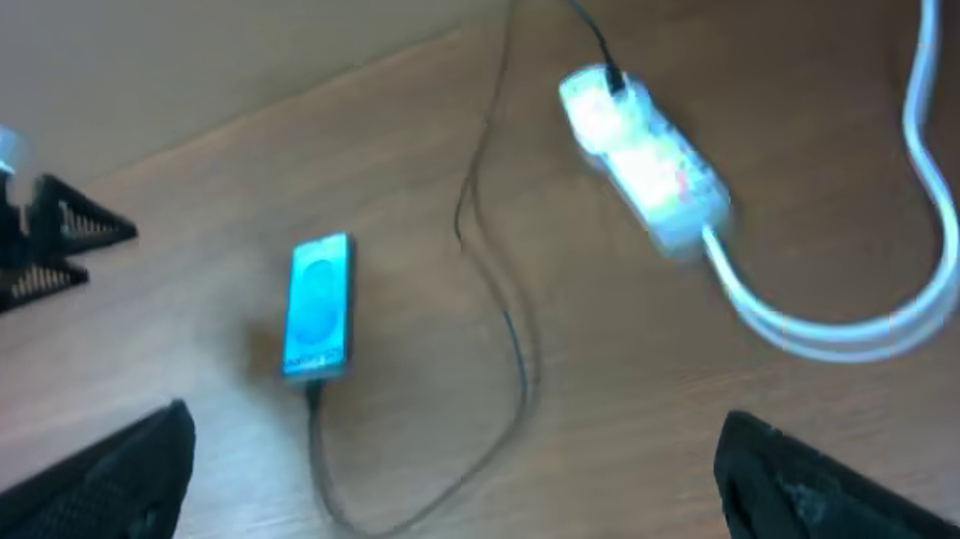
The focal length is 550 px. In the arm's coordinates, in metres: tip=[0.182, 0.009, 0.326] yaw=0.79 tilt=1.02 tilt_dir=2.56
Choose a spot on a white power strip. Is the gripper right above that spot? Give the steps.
White power strip: pixel (645, 163)
Going straight down, the gripper lands at: (607, 538)
Gap right in the picture ≈ 0.073 m
Gap up in the picture ≈ 0.289 m
Picture right, in the arm's axes = (cos(yaw), sin(yaw)) = (cos(0.79), sin(0.79)) = (0.704, 0.710)
Picture up, in the arm's axes = (-sin(yaw), cos(yaw)) = (-0.710, 0.704)
Move = gap right × picture right + gap up × picture up = 0.073 × (0.704, 0.710) + 0.289 × (-0.710, 0.704) = (-0.154, 0.255) m
New position = tip + move = (0.182, 0.009) + (-0.154, 0.255) = (0.028, 0.264) m
Length of the move = √((-0.154)² + 0.255²) = 0.298 m
Lined up (within 0.02 m)? 0.298 ≥ 0.02, so no
